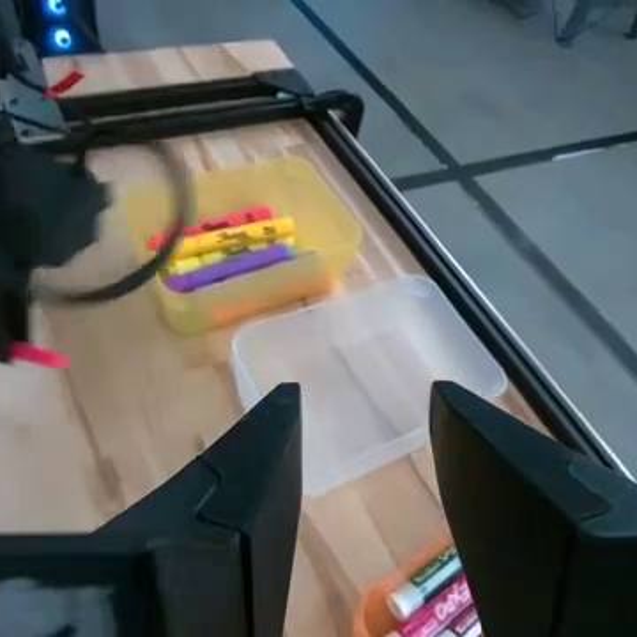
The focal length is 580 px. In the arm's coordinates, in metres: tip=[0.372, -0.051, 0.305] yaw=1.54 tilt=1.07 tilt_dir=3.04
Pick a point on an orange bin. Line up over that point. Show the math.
Orange bin: pixel (370, 611)
Spot straight below the gripper: below the image
Gap right in the image: about 0.060 m
Gap up in the image: about 0.038 m
Image right, in the arm's axes = (cos(yaw), sin(yaw)) = (cos(1.54), sin(1.54)) = (0.031, 1.000)
Image up, in the arm's axes = (-sin(yaw), cos(yaw)) = (-1.000, 0.031)
Move = gap right * image right + gap up * image up = 0.060 * (0.031, 1.000) + 0.038 * (-1.000, 0.031) = (-0.036, 0.061) m
Goal = tip + move = (0.372, -0.051) + (-0.036, 0.061) = (0.336, 0.010) m
Distance to move = sqrt((-0.036)^2 + 0.061^2) = 0.071 m
Lined up to begin with (within 0.02 m)? 0.071 >= 0.02, so no
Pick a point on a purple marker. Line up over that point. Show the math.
Purple marker: pixel (260, 259)
Spot straight below the gripper: below the image
Gap right in the image: about -0.033 m
Gap up in the image: about 0.317 m
Image right, in the arm's axes = (cos(yaw), sin(yaw)) = (cos(1.54), sin(1.54)) = (0.031, 1.000)
Image up, in the arm's axes = (-sin(yaw), cos(yaw)) = (-1.000, 0.031)
Move = gap right * image right + gap up * image up = -0.033 * (0.031, 1.000) + 0.317 * (-1.000, 0.031) = (-0.318, -0.023) m
Goal = tip + move = (0.372, -0.051) + (-0.318, -0.023) = (0.054, -0.074) m
Distance to move = sqrt((-0.318)^2 + (-0.023)^2) = 0.319 m
Lined up to begin with (within 0.02 m)? 0.319 >= 0.02, so no
